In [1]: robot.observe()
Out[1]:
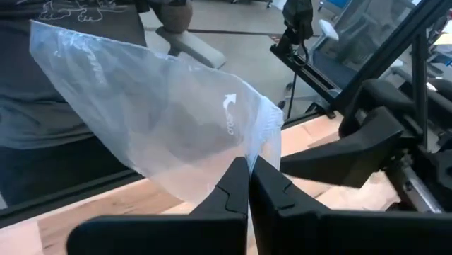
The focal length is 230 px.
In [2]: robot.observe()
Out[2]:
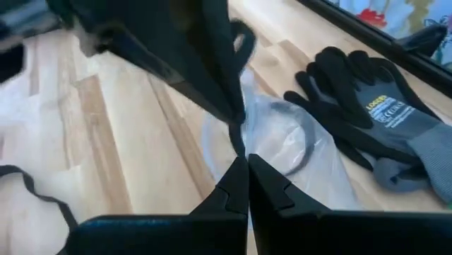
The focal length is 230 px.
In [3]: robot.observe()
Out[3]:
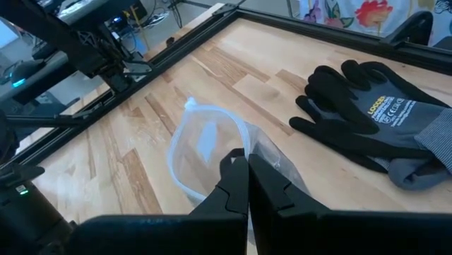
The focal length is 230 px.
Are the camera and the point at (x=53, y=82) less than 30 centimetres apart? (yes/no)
no
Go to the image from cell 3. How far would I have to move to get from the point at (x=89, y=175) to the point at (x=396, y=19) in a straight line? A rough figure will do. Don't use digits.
one hundred thirty-one centimetres
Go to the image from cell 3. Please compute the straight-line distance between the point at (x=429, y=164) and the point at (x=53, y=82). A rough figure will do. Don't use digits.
one hundred one centimetres
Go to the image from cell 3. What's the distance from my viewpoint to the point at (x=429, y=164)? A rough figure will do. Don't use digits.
twenty-three centimetres
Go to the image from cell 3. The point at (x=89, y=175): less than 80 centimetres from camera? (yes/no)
yes
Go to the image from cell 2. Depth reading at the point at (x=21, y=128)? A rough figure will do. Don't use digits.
thirty-one centimetres
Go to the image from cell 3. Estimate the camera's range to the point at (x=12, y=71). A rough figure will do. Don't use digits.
eighty centimetres
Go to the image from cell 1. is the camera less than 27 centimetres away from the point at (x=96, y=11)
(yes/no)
no
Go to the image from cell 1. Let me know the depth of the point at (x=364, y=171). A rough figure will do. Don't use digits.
sixteen centimetres
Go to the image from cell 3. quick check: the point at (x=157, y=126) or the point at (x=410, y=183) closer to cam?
the point at (x=410, y=183)
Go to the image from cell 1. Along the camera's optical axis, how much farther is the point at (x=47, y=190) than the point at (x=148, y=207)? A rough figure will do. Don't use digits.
eighteen centimetres
